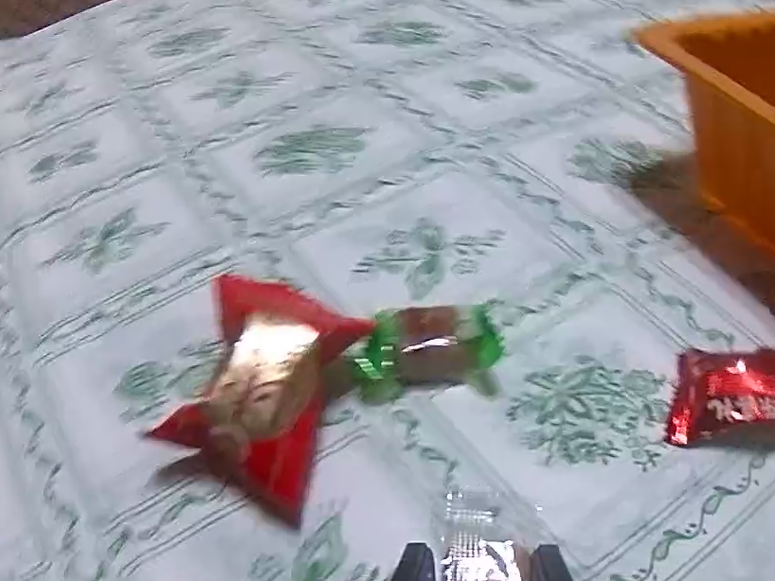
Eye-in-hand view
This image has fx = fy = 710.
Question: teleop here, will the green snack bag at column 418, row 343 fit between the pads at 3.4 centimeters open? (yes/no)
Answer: Yes.

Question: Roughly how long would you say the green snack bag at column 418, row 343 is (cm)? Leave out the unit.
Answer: 4

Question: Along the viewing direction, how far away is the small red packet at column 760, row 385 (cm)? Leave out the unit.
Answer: 20

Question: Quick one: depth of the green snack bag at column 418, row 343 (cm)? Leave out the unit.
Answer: 20

